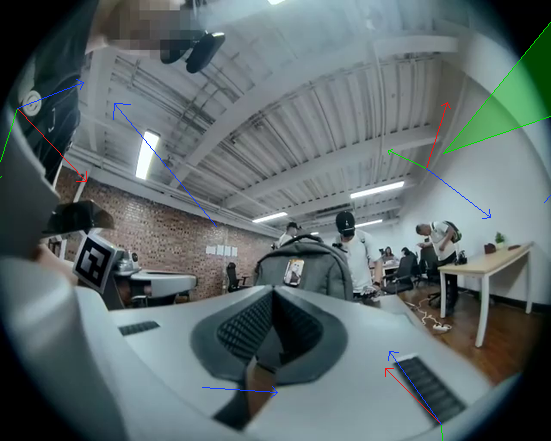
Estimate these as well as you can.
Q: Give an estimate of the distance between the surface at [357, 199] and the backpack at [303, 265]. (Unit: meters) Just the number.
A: 4.38
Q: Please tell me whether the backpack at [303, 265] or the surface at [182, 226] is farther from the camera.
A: surface at [182, 226]
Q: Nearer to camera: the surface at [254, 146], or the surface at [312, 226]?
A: surface at [254, 146]
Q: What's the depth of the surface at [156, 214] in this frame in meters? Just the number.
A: 2.48
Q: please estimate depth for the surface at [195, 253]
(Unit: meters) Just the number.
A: 3.16
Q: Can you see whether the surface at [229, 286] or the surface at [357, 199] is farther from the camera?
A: surface at [357, 199]
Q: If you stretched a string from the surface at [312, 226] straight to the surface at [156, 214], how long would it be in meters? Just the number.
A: 5.13
